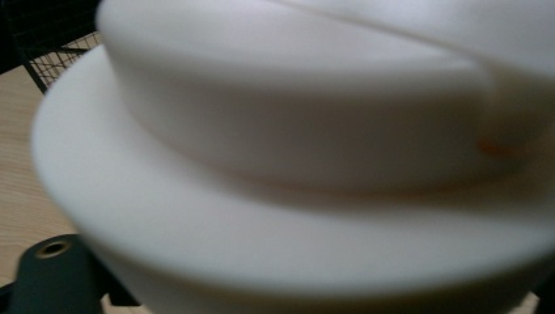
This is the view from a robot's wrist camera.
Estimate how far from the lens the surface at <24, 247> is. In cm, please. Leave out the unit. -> 21.9
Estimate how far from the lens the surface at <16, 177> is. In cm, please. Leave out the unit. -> 28.1
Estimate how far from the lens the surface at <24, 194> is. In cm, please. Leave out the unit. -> 26.2
